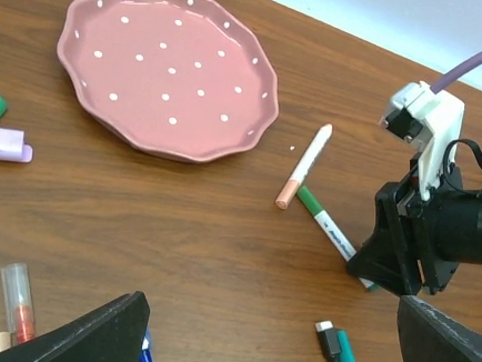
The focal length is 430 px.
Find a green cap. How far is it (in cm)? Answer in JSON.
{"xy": [305, 195], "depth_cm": 42.1}
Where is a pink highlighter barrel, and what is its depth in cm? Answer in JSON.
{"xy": [14, 275], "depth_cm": 28.3}
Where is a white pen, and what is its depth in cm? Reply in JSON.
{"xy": [323, 134], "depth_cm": 46.0}
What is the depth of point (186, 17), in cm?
43.1
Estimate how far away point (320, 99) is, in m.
0.493
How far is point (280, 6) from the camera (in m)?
0.522
